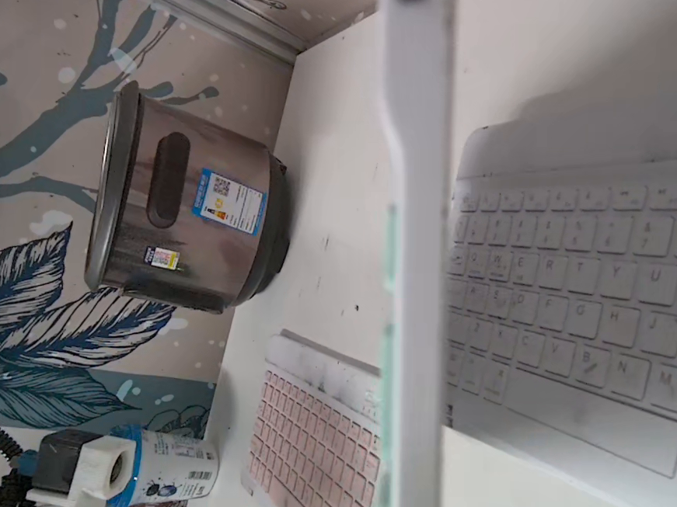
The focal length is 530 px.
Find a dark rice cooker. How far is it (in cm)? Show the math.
Pixel: (189, 244)
Endpoints: (177, 304), (209, 122)
Span in the image = √((209 - 177)² + (304 - 122)²) = 185 px
Real span ≈ 17.9 cm
Distance = focal length × real span / span in the image = 530 × 17.9 / 185 = 51.3 cm
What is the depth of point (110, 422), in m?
0.71
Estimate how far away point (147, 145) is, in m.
0.48
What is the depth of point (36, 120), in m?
0.61
